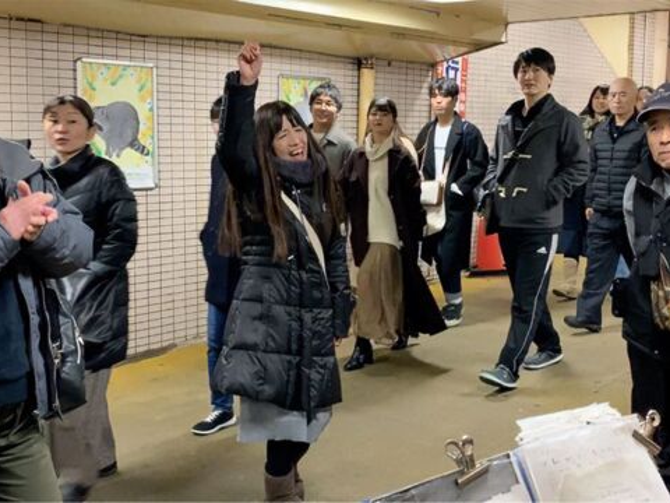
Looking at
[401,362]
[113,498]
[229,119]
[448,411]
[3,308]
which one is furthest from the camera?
[401,362]

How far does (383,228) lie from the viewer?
510cm

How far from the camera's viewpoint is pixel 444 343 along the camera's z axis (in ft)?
19.3

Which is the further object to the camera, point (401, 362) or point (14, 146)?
point (401, 362)

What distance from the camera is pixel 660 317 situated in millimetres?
2784

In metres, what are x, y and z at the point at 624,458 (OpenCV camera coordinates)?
(0.46, 0.33, 1.31)

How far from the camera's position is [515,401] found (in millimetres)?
4620

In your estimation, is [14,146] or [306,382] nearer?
[14,146]

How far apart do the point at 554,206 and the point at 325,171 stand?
6.45 ft

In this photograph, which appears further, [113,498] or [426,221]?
[426,221]

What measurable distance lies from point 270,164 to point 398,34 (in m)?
2.82

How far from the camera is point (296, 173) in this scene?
3.04 m

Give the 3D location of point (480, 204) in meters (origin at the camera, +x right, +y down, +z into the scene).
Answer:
(0.92, -0.30, 5.27)

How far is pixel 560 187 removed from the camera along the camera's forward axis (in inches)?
184

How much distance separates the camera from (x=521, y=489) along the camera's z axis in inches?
51.4

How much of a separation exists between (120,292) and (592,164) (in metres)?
3.95

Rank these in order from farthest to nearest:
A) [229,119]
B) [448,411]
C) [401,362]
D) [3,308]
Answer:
[401,362] > [448,411] > [229,119] > [3,308]

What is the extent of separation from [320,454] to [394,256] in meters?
1.61

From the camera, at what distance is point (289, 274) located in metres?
3.01

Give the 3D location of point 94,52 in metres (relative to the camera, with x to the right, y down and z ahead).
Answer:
(-1.37, -1.13, 4.78)

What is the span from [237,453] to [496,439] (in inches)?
48.7

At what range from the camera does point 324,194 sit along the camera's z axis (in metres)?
3.19

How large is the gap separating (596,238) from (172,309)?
2.97 metres
